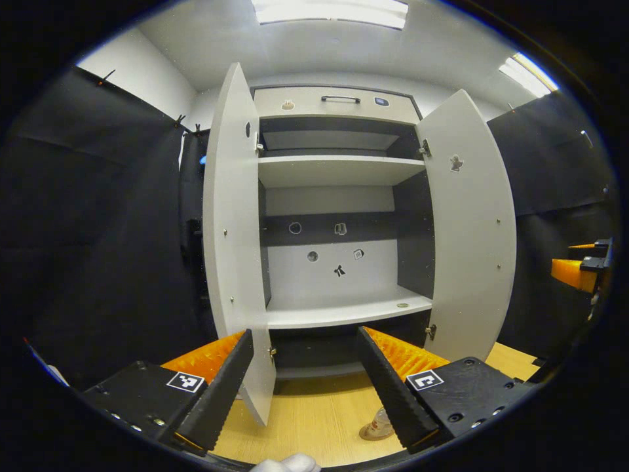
* **the point at (200, 303) range from camera (cm):** 100
* **Euclidean the point at (303, 341)–the point at (256, 276) (cm):** 43
* **the point at (242, 337) observed depth (cm):** 14
* **depth at the point at (284, 394) (cm):** 47
* **the point at (256, 276) z-depth (cm):** 38
* **the point at (381, 268) behind the point at (230, 108) (depth) (cm):** 49
* **camera-to-point at (303, 341) distance (cm):** 64
* **Euclidean the point at (284, 394)–the point at (230, 108) (cm):** 79
